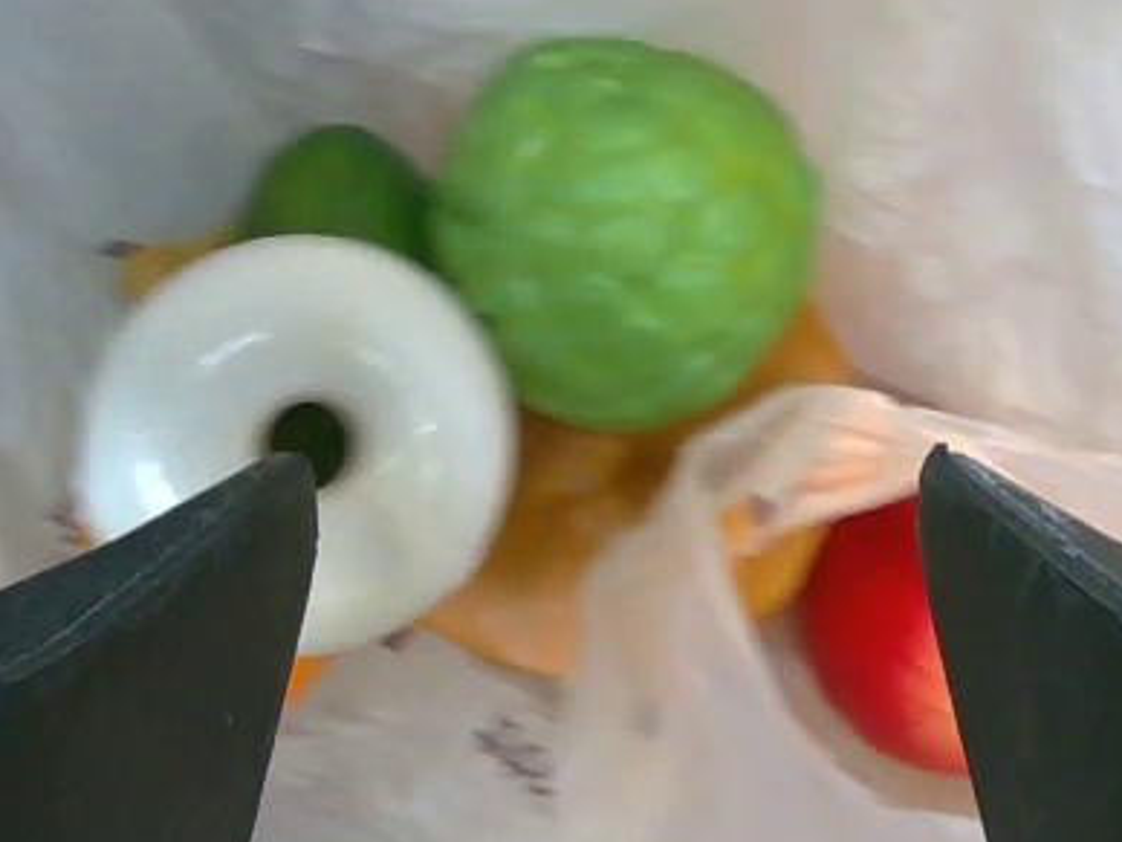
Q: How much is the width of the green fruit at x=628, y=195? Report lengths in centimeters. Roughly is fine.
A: 7 cm
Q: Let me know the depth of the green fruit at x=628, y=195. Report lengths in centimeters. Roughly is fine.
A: 19 cm
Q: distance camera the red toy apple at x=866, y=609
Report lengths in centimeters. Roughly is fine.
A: 25 cm
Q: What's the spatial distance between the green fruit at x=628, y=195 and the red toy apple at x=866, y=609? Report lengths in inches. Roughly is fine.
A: 5 in
